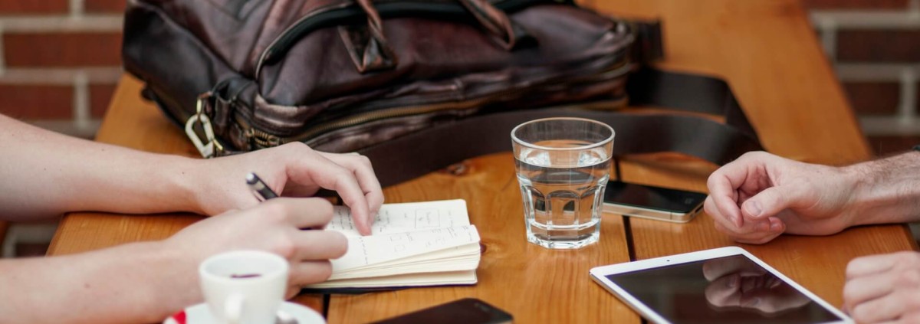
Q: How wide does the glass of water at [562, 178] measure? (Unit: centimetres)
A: around 6.6 centimetres
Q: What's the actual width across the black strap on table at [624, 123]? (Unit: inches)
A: around 1.8 inches
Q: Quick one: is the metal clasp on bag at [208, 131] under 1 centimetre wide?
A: no
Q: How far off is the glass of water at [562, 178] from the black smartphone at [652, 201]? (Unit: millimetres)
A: around 121 millimetres
